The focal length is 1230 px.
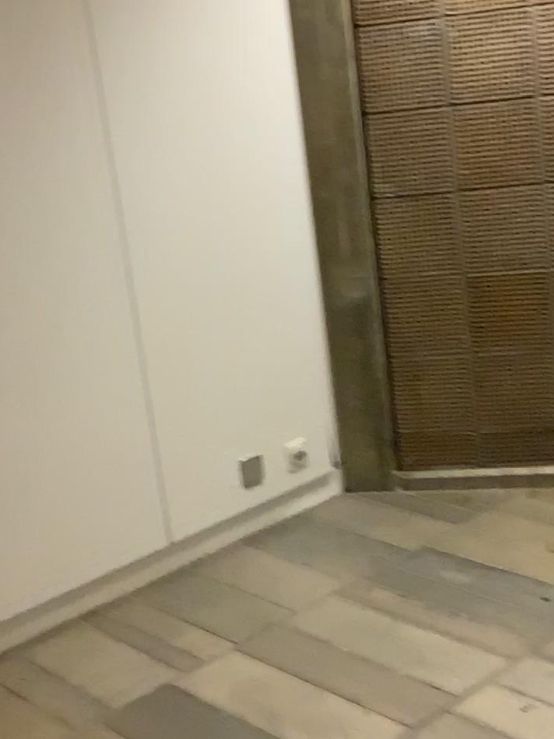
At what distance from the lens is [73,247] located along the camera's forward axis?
3.20 meters

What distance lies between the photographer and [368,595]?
3.29 m

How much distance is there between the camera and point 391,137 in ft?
12.0

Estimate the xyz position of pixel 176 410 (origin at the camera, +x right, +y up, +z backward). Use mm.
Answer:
(-282, -115, -3498)

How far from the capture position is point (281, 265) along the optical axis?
145 inches

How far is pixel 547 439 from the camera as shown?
3.81m

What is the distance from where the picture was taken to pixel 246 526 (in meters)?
3.70

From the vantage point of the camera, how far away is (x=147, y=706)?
2859 mm

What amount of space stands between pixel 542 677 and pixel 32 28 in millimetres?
1969

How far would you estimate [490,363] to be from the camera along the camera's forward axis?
3785mm

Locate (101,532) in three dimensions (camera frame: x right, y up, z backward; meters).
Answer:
(-0.48, -0.44, -3.38)

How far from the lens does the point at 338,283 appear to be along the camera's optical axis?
3.79 meters

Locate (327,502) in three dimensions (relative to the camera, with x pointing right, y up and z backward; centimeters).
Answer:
(16, -42, -390)
